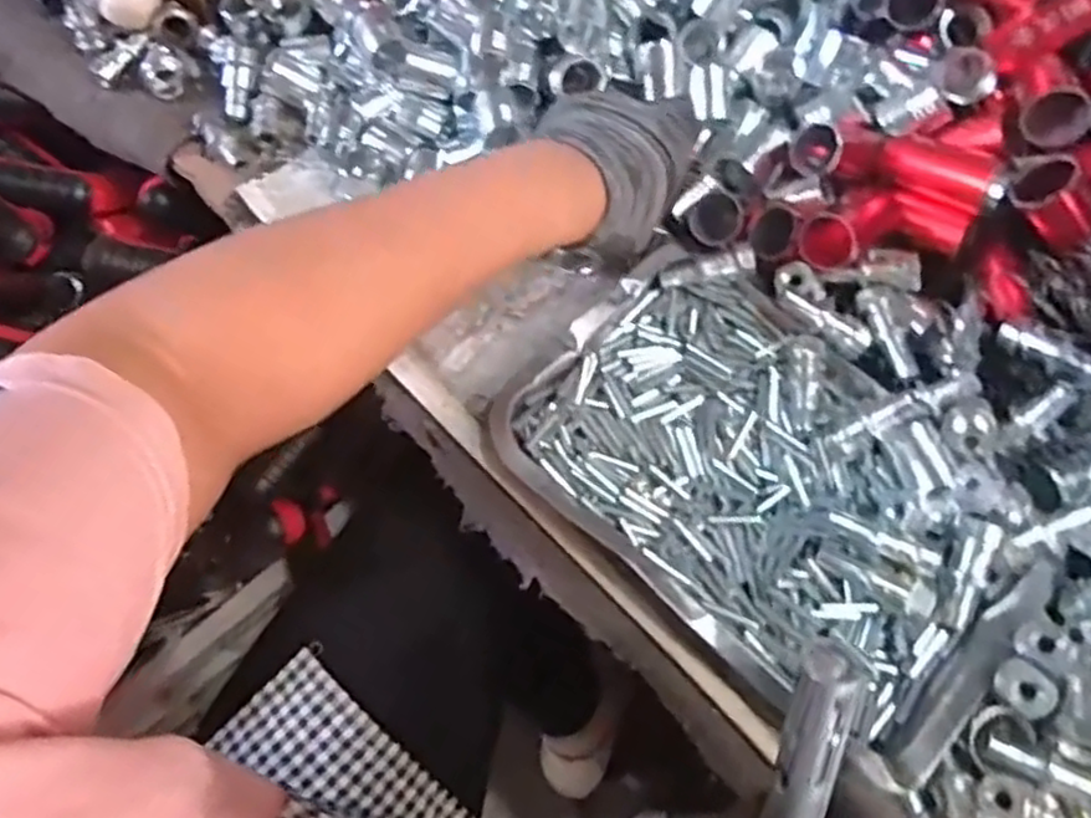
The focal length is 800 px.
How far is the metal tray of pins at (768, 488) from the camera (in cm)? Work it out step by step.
Endpoints: (611, 306), (1003, 659)
Real size: about 26.5 cm
Apparent size = sqrt((1003 - 611)^2 + (659 - 306)^2) = 528 px
Distance = focal length * real size / apparent size = 800 * 26.5 / 528 = 40.2 cm
